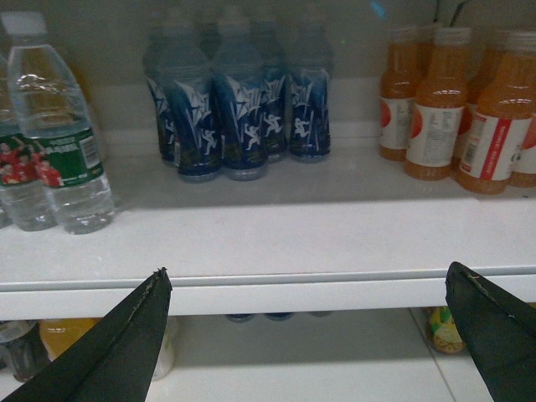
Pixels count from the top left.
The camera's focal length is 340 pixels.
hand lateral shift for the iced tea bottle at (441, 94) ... Right by 20.7 cm.
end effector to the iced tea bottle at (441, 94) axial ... 36.8 cm.
